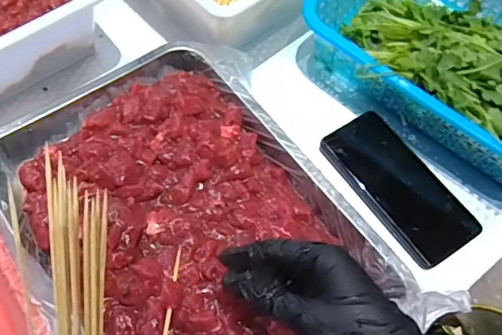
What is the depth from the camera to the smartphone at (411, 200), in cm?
50.0
